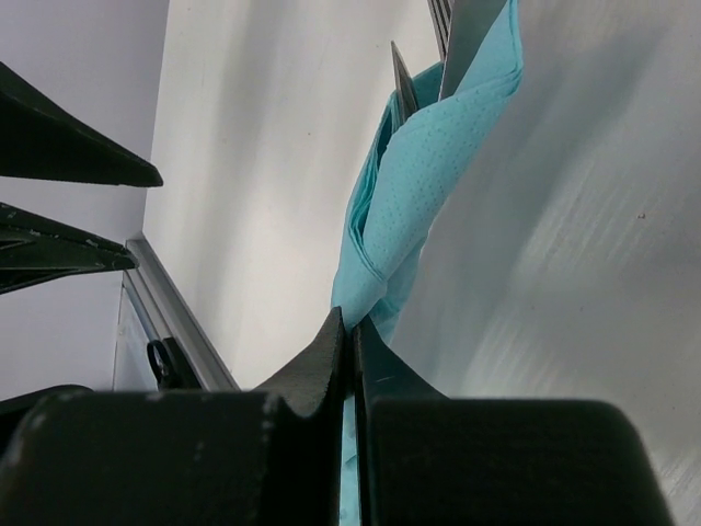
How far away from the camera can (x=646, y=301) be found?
133 mm

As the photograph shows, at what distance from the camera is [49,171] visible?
204mm

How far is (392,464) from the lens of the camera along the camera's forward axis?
33 millimetres

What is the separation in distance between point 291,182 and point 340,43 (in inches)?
3.50

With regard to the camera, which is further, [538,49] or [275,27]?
[275,27]

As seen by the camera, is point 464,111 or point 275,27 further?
point 275,27

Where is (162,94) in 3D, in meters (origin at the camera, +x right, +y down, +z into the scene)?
(-0.200, -0.184, 0.491)

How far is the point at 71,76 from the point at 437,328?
0.509m

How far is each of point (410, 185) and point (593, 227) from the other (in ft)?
0.248

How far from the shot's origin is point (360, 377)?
8.8cm

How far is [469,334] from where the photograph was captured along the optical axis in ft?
0.603

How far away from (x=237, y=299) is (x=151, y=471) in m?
0.329

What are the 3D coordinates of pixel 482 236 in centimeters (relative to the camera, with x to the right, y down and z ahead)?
(5.9, -0.9, 17.8)

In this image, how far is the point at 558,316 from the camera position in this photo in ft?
0.507

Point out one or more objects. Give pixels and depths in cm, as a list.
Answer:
- napkin (422,186): 11.3 cm

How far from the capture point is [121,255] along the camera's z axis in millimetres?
179

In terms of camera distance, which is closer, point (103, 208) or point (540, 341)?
point (540, 341)

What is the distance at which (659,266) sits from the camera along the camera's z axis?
0.426ft
